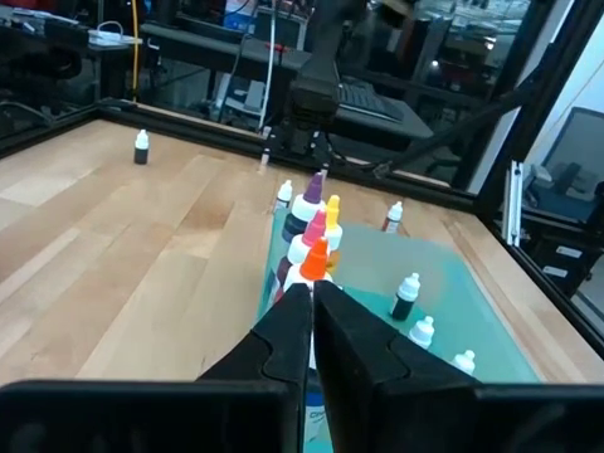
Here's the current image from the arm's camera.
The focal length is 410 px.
I'm trying to tell which is farther from the camera, the spot at pixel (190,259) or the spot at pixel (81,47). Tell me briefly. It's the spot at pixel (81,47).
Would you say the spot at pixel (96,266) is behind the spot at pixel (42,162), depth-wise, from the camera's view? Reply YES or NO. NO
How far apart are the spot at pixel (96,266) and the spot at pixel (57,243) in real space, point to point? Tell me briefly. I get 5cm.
